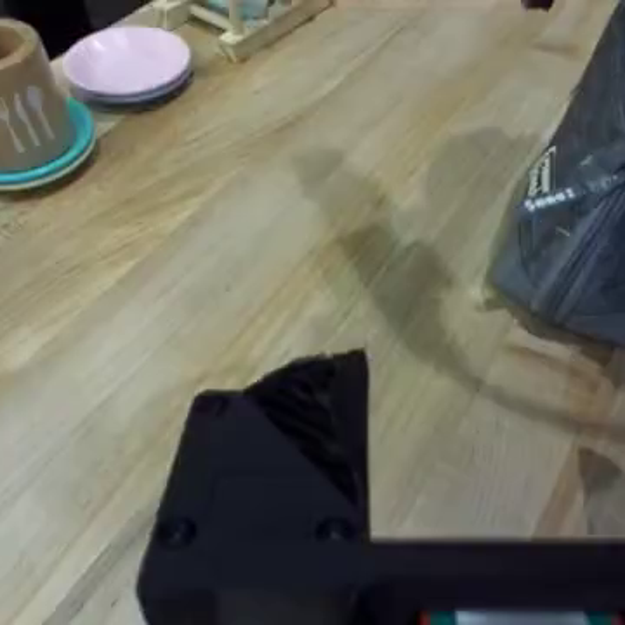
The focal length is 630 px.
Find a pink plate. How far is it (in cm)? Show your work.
Position in the image: (129, 59)
Opposite edges: (65, 60), (190, 60)
Apparent size = 190 − 65 = 125 px
Real size ≈ 7.9 cm
Distance = focal length × real size / apparent size = 630 × 7.9 / 125 = 39.8 cm
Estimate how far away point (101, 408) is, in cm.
27.3
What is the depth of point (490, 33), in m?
0.467
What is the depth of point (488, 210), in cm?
35.5
